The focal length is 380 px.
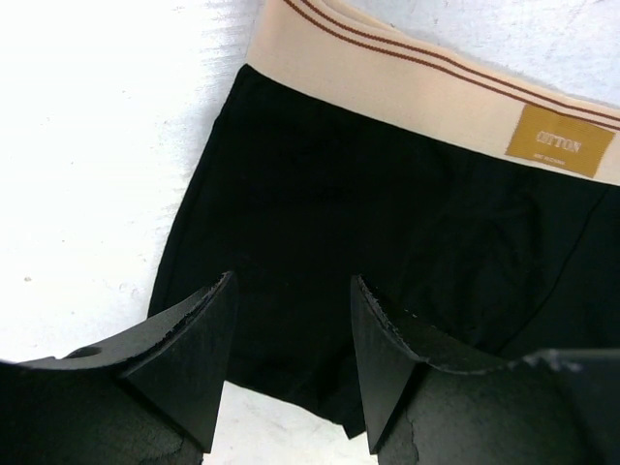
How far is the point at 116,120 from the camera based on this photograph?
0.532 feet

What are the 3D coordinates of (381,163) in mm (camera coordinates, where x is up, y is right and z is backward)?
(36, 36, -185)

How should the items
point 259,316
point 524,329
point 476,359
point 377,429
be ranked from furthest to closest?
point 524,329 > point 259,316 > point 377,429 > point 476,359

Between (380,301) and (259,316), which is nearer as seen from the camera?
(380,301)

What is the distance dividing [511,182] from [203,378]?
177 mm

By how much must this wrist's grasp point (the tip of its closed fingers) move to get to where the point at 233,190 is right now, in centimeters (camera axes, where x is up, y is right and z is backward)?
(4.0, -3.1, -3.4)

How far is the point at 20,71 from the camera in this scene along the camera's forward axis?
5.90 inches

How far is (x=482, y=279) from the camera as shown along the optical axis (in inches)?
8.83

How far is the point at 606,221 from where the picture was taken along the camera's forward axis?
0.21m

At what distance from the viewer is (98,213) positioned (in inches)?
7.15

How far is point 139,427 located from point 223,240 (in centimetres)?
13.6

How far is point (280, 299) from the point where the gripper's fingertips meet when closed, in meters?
0.07

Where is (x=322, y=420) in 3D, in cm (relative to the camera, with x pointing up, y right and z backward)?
(-13.5, 1.0, -27.7)

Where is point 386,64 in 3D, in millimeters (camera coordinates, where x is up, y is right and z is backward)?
(75, 34, -164)

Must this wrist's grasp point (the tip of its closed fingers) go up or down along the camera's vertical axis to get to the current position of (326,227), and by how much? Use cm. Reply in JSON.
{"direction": "up", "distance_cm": 2.2}

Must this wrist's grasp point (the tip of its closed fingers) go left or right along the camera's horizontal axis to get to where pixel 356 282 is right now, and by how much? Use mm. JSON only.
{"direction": "right", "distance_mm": 23}

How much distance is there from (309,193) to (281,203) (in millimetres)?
15

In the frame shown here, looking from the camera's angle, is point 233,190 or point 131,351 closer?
point 131,351

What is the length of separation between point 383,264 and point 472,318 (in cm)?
7.4

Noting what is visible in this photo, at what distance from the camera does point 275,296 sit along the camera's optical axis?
0.22 metres

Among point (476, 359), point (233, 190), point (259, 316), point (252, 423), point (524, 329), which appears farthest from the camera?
point (252, 423)

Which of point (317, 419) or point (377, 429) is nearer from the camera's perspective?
point (377, 429)

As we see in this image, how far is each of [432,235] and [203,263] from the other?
0.407 feet

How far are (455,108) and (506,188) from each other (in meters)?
0.05

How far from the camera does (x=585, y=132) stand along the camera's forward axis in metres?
0.19

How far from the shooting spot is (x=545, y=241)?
21.5 centimetres

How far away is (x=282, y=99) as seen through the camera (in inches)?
6.54
